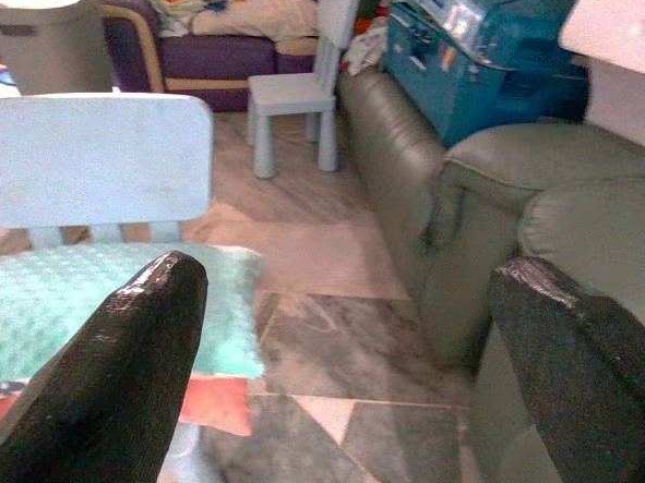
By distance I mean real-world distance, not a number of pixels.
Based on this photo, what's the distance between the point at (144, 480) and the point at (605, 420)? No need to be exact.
71 mm
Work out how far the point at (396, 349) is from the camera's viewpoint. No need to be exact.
1080 mm
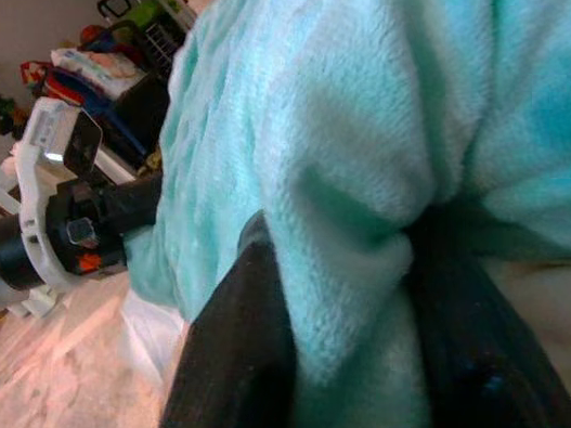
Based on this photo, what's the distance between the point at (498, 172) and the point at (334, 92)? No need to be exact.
35 mm
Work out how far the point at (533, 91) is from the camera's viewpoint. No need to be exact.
65 mm
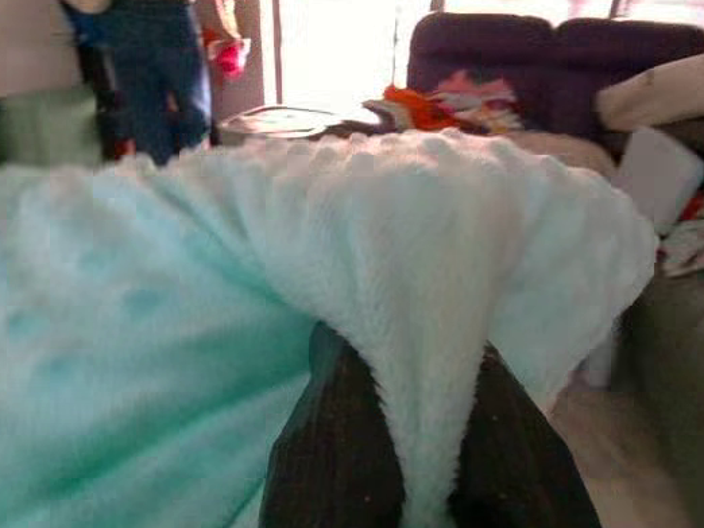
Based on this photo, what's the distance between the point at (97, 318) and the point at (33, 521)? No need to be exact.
36 mm
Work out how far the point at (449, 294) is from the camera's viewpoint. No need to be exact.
72 mm
